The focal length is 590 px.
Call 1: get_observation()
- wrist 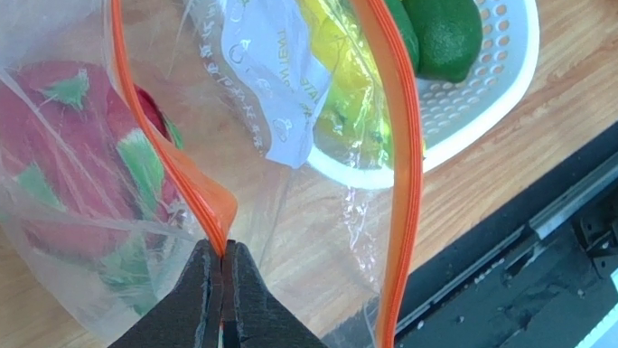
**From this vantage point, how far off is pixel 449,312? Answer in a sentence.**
Pixel 449,312 sits about 501 millimetres away.

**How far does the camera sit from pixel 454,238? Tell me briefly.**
About 512 millimetres from the camera.

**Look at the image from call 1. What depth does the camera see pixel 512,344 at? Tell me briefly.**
531 millimetres or so.

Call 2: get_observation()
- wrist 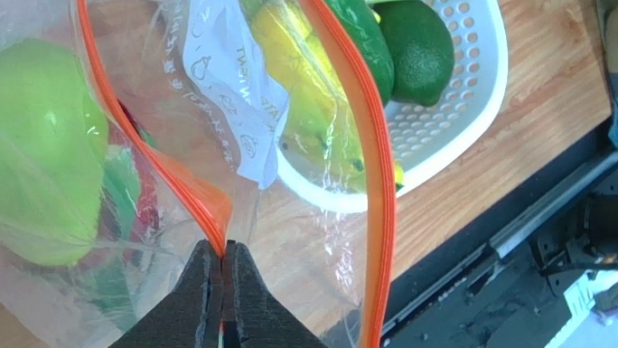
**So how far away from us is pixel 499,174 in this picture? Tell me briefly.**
Looks like 591 millimetres.

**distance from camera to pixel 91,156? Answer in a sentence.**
The depth is 135 millimetres.

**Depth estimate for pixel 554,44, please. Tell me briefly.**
Somewhere near 662 millimetres.

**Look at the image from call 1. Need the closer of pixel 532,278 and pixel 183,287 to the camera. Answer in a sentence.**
That's pixel 183,287.

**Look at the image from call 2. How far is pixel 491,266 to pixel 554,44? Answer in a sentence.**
It's about 257 millimetres.

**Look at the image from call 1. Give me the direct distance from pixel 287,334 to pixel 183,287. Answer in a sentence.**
The distance is about 27 millimetres.

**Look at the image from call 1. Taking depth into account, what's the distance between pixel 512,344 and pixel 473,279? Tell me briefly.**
About 68 millimetres, straight-line.

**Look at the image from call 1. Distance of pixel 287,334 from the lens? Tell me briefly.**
90 millimetres, roughly.

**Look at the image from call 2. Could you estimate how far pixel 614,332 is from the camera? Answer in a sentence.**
I'd say 691 millimetres.

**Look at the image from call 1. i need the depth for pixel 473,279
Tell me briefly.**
About 521 millimetres from the camera.

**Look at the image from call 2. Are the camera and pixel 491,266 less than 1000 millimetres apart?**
Yes.

